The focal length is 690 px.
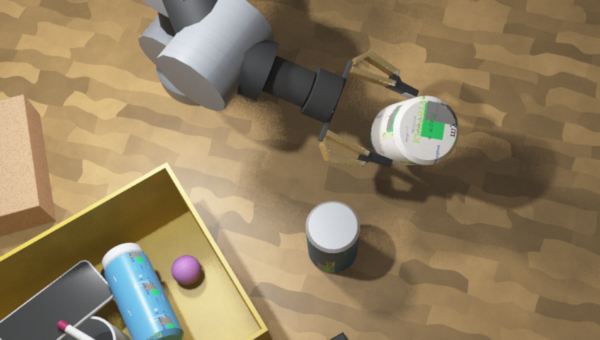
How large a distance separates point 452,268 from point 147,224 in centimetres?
45.3

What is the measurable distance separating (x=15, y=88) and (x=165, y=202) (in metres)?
0.38

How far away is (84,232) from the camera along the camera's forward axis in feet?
3.07

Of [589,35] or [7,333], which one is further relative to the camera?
[589,35]

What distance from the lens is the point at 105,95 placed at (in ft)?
3.80

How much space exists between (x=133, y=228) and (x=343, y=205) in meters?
0.31

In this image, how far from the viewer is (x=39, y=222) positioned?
41.74 inches

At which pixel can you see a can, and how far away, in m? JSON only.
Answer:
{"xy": [332, 236], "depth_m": 0.929}

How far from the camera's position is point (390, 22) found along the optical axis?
1.19 meters

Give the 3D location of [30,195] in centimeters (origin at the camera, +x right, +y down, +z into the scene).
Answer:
(-39.6, 3.8, 101.7)

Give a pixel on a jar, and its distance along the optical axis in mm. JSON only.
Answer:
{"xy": [415, 131], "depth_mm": 865}

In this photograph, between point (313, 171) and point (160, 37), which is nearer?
point (160, 37)

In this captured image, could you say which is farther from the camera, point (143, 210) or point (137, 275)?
point (143, 210)

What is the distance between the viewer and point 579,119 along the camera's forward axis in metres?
1.10

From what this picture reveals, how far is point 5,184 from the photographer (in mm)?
1026

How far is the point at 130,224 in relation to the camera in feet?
3.26

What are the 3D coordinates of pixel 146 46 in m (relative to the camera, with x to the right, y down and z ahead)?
(-0.232, -0.187, 1.053)

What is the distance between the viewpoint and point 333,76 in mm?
893

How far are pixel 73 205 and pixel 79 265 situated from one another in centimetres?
17.1

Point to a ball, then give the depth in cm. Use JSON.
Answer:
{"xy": [186, 270], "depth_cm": 98.7}
